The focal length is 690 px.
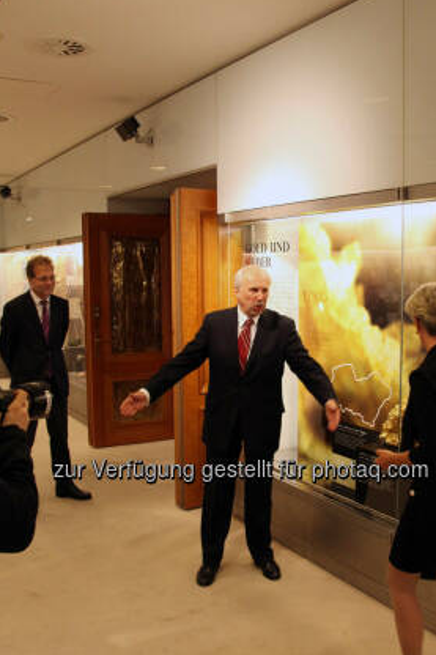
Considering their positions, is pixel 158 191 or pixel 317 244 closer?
pixel 317 244

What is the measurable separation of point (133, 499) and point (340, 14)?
3.49m

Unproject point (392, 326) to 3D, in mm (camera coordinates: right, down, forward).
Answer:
(878, -3, 3422)

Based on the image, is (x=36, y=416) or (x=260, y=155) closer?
(x=36, y=416)

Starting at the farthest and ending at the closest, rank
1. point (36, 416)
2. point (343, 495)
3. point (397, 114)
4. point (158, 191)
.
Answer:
point (158, 191) → point (343, 495) → point (397, 114) → point (36, 416)

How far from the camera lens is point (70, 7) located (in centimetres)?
355

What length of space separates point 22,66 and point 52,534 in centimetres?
304

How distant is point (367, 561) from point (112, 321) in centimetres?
399

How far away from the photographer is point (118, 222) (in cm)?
652

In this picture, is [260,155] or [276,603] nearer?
[276,603]

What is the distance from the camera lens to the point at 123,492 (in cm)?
527

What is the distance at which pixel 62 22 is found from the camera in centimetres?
378

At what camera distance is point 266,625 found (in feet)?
10.5

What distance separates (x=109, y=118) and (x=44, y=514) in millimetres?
3373

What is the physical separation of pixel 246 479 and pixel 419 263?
4.74 feet

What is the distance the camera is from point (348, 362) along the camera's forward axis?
12.4 feet

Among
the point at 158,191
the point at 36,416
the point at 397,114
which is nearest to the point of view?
the point at 36,416

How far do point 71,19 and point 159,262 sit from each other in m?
3.29

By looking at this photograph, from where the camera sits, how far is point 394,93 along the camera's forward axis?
3.16m

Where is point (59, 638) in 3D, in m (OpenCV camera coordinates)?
(-0.73, 1.42, 3.15)

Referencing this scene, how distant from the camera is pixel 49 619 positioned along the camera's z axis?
131 inches

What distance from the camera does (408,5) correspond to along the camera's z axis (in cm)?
306

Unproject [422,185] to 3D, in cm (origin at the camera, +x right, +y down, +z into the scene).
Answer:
(91, -63, 303)
